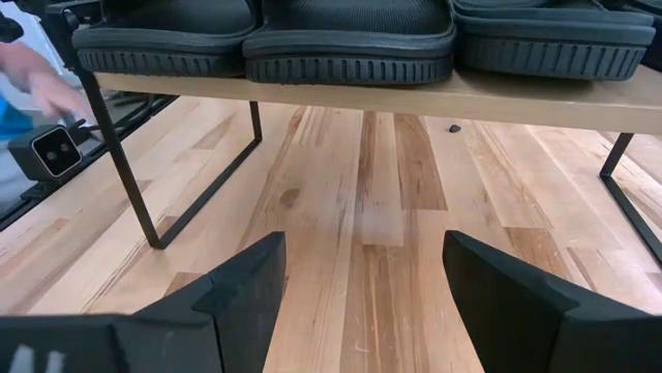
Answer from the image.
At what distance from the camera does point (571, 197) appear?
0.33 m
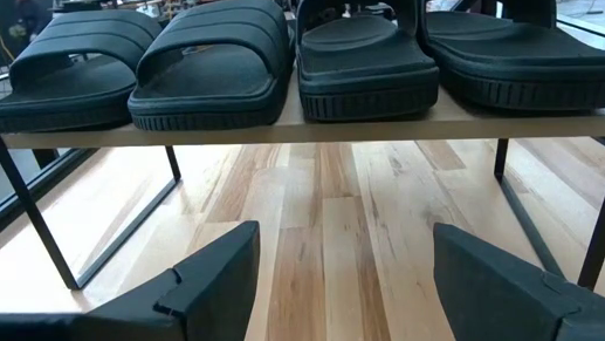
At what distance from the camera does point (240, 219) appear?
0.41 m
